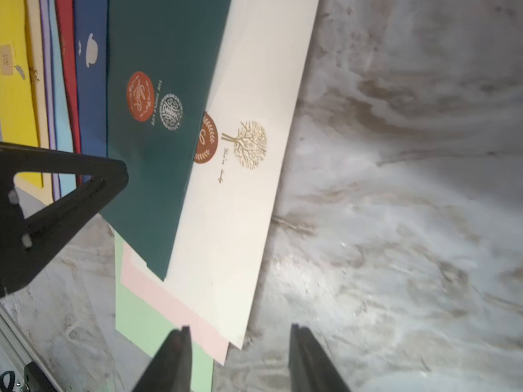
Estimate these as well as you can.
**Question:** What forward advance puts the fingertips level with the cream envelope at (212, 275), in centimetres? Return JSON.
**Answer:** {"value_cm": 9.0}

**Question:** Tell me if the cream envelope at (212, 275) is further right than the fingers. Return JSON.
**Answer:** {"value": false}

